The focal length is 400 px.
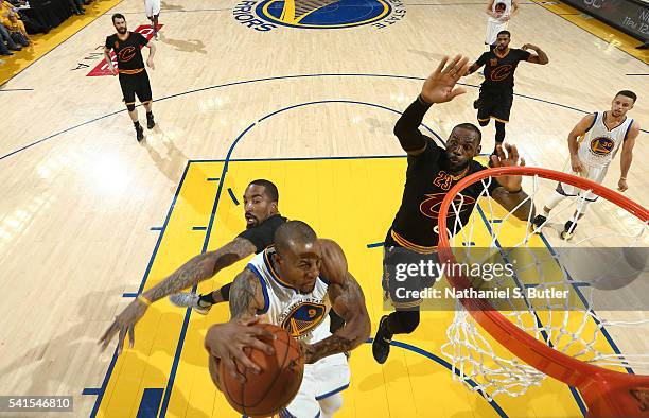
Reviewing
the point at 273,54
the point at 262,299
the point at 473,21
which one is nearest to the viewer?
the point at 262,299

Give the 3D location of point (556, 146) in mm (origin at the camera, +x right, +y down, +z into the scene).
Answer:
(3659, -980, 6379)

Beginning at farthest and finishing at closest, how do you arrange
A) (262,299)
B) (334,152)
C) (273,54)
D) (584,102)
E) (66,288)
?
(273,54)
(584,102)
(334,152)
(66,288)
(262,299)

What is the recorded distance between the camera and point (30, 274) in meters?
4.45

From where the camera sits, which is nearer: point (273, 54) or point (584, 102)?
point (584, 102)

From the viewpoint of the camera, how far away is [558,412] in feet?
10.5

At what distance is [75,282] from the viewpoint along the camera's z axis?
4.33 meters

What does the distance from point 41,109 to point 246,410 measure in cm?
806

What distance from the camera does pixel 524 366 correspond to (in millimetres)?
2346

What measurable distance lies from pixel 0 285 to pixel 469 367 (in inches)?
189

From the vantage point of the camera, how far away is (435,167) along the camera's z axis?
9.72 ft

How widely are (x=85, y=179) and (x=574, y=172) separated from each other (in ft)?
20.8

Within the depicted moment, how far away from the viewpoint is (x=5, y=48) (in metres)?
9.78

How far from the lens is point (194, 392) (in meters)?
3.35

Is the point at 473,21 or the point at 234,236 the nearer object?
the point at 234,236

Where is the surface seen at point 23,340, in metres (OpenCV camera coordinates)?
(-2.82, 1.23, 3.79)

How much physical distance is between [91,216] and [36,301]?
4.38 ft

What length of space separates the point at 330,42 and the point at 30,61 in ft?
23.7

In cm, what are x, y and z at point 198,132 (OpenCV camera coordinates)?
(-213, -130, 684)

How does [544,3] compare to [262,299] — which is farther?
[544,3]

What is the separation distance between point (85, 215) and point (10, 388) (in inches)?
91.4

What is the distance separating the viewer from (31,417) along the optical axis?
3.24 meters

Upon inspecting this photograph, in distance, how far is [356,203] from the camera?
5246 mm
